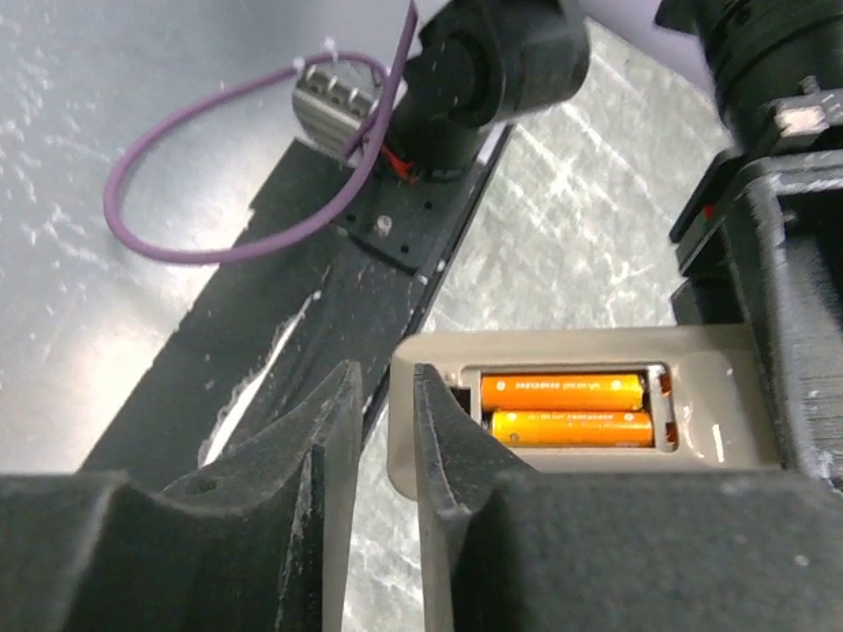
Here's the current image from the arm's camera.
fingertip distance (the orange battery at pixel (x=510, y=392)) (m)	0.04
